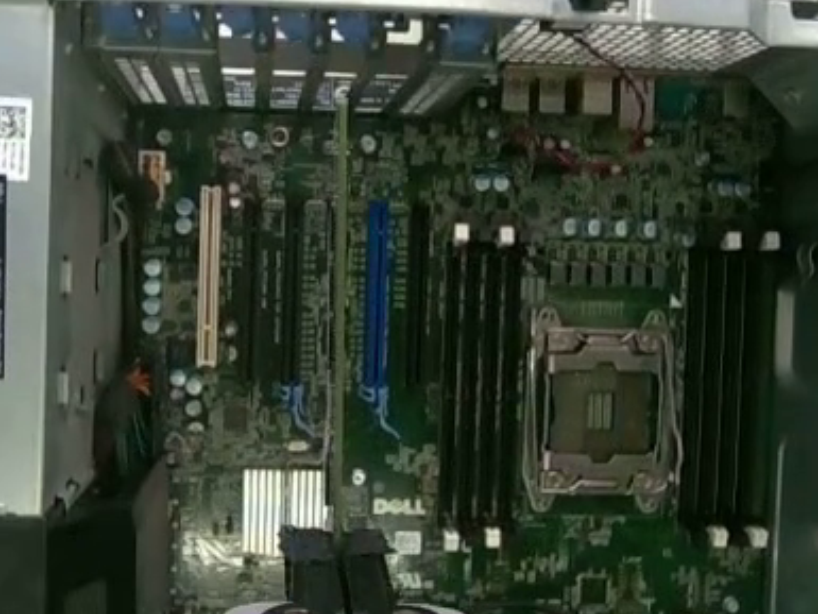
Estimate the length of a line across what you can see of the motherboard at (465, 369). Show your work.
True size ≈ 30.4 cm
Edges: (145, 360), (748, 377)
Apparent size = √((748 − 145)² + (377 − 360)²) = 603 px
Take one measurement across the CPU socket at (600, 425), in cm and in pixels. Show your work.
True size ≈ 8.4 cm
Edges: (599, 495), (602, 329)
Apparent size = √((602 − 599)² + (495 − 329)²) = 166 px
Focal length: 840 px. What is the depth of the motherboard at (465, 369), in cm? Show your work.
Depth = focal length × true size / apparent size = 840 × 30.4 / 603 = 42.3 cm
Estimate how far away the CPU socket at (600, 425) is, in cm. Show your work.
Depth = focal length × true size / apparent size = 840 × 8.4 / 166 = 42.5 cm
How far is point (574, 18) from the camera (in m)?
0.27
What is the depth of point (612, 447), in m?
0.42
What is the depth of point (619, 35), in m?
0.33
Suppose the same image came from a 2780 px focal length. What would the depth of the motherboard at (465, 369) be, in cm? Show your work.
Depth = focal length × true size / apparent size = 2780 × 30.4 / 603 = 140.2 cm
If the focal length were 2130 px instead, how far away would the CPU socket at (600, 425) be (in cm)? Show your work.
Depth = focal length × true size / apparent size = 2130 × 8.4 / 166 = 107.8 cm
